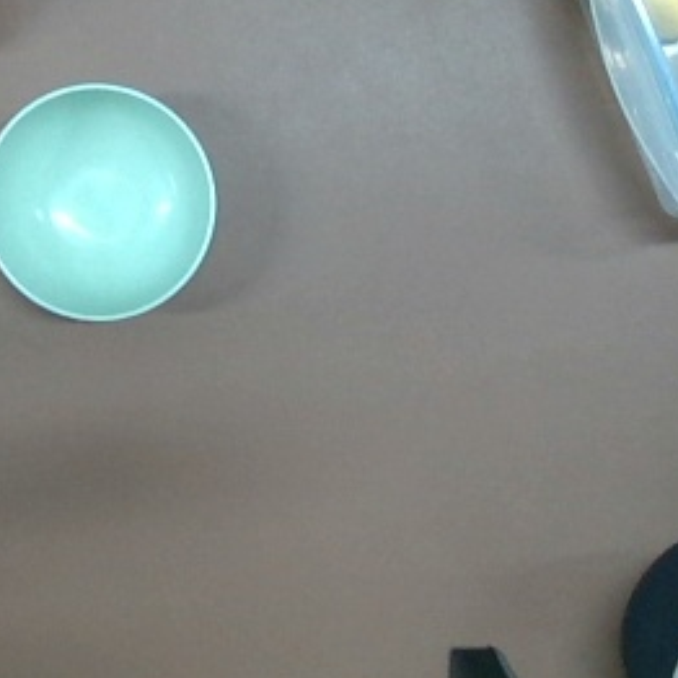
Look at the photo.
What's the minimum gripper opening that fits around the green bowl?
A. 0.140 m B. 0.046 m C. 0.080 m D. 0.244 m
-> A. 0.140 m
